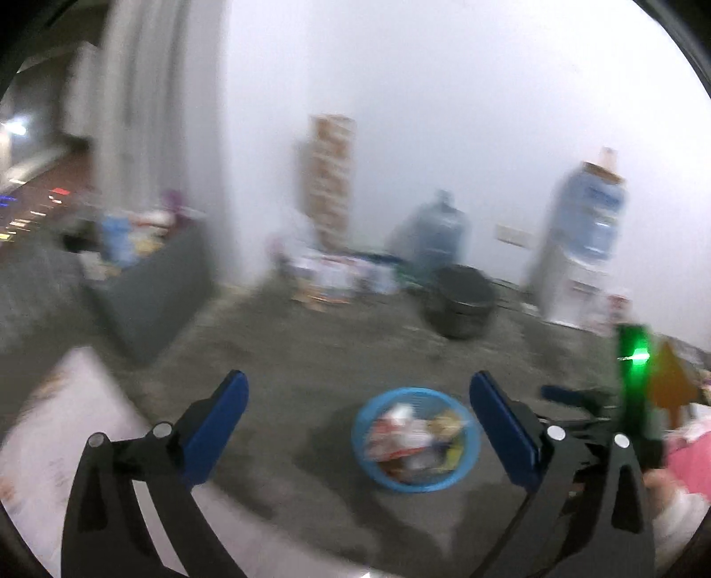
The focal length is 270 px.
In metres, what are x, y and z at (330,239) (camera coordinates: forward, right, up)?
(1.540, -0.143, 0.348)

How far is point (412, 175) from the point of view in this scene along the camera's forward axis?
129.4 cm

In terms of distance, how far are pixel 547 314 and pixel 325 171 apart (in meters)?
1.39

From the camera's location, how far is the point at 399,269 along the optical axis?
1.45 metres

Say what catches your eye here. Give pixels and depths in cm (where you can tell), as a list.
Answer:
- plain white wall [444,111]: 105.0 cm
- water jug [433,233]
- tiled column [331,173]: 130.1 cm
- socket [511,233]: 126.8 cm
- white dispenser [577,266]: 97.6 cm
- dark round cooker [462,302]: 97.4 cm

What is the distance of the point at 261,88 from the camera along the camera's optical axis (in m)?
0.95

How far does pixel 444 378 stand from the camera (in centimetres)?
91.2

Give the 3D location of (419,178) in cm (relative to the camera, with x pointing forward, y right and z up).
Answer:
(129.2, 33.0, 62.6)

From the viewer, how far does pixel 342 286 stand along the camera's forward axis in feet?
4.16

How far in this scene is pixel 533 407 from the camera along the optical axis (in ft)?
2.57

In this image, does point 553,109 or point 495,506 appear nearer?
point 495,506

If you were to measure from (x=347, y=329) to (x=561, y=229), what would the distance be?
3.990 feet

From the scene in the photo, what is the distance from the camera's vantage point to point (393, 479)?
477mm

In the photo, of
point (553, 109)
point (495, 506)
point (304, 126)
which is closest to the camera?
point (495, 506)

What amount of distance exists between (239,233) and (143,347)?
0.68 metres

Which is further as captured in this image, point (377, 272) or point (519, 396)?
point (377, 272)

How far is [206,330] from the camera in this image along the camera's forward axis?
107.3 cm

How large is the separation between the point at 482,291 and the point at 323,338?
26.20 inches
